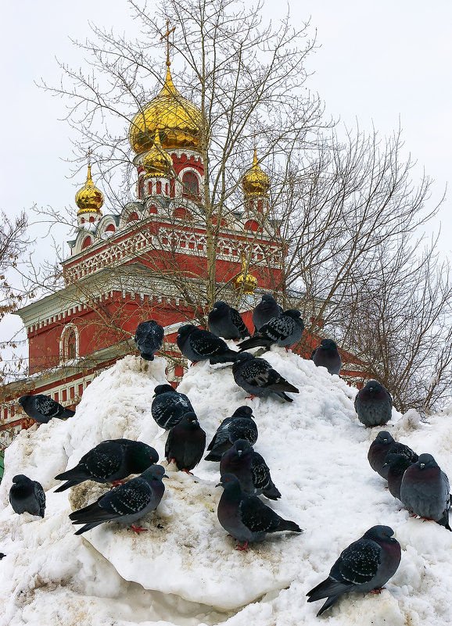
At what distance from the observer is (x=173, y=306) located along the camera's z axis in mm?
14203

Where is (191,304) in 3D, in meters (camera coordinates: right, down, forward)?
(-0.57, -0.14, 12.69)

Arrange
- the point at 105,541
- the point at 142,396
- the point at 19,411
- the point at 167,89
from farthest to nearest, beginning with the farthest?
the point at 19,411 → the point at 167,89 → the point at 142,396 → the point at 105,541

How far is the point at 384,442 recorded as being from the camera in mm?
6062

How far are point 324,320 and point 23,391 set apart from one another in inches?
478

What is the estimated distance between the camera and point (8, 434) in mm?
25016

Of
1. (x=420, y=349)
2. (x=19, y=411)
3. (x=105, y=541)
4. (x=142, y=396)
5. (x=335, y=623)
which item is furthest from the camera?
(x=19, y=411)

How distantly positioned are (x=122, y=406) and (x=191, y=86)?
6.81m

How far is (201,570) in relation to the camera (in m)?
5.00

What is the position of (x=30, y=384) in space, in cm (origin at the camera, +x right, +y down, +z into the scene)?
(-568, 206, 2212)

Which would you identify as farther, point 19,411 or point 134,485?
point 19,411

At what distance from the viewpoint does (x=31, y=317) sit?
28047 mm

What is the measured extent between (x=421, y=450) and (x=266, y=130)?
26.7 ft

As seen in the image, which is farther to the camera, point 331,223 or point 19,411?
point 19,411

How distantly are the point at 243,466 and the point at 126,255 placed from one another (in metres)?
10.0

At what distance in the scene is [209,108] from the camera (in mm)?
13250

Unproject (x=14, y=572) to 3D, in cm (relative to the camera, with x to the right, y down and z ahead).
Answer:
(-163, 200, 589)

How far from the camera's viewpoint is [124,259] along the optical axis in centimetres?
1484

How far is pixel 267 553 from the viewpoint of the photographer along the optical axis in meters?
5.14

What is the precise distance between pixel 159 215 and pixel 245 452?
8.68 m

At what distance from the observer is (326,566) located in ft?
16.4

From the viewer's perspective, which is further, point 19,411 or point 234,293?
point 19,411

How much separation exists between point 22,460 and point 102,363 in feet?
27.4
